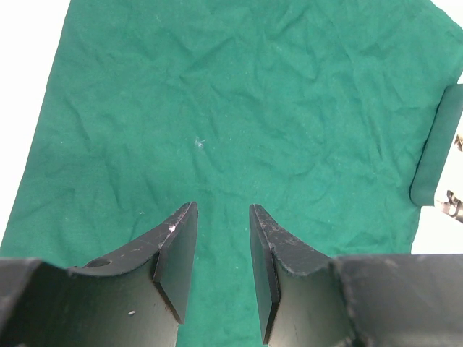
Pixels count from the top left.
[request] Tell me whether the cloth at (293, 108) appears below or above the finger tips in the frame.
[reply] above
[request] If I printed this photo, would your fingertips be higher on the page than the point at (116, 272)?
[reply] yes
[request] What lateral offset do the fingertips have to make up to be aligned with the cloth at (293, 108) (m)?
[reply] right by 0.085
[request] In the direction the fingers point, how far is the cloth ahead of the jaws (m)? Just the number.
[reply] 0.222
